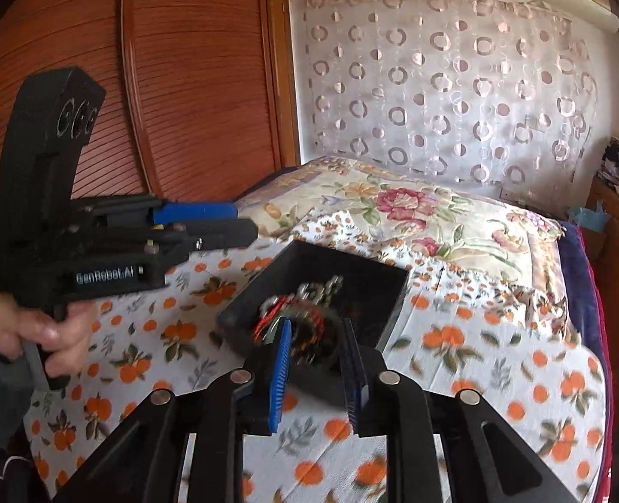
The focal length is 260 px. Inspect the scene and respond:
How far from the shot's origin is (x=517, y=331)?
211 millimetres

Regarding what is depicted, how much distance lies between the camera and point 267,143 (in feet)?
4.123

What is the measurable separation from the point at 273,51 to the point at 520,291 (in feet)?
4.675

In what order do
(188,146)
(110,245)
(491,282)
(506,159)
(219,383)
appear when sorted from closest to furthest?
(219,383)
(110,245)
(491,282)
(188,146)
(506,159)

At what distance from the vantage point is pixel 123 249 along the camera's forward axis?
0.090 metres

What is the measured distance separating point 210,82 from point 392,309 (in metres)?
1.088

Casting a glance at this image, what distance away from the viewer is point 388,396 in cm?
7.0

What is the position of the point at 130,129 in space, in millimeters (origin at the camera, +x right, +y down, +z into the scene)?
(-615, -426, 685)

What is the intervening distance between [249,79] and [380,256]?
981 mm

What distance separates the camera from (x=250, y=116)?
110.6 centimetres

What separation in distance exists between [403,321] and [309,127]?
224.1 cm

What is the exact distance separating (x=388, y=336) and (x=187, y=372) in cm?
19.6

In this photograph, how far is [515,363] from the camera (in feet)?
0.600

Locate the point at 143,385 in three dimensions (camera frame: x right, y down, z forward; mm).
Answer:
(-170, 134, 205)

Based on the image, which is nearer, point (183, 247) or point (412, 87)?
point (183, 247)

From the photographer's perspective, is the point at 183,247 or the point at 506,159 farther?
the point at 506,159

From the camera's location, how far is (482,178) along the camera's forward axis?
62.75 inches

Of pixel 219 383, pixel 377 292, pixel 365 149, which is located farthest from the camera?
pixel 365 149

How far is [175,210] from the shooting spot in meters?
0.161

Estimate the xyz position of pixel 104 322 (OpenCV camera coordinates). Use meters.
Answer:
(-0.285, 0.095, 0.274)

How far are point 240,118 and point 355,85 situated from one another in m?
1.179

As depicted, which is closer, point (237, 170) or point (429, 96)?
point (237, 170)

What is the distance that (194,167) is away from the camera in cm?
93.9
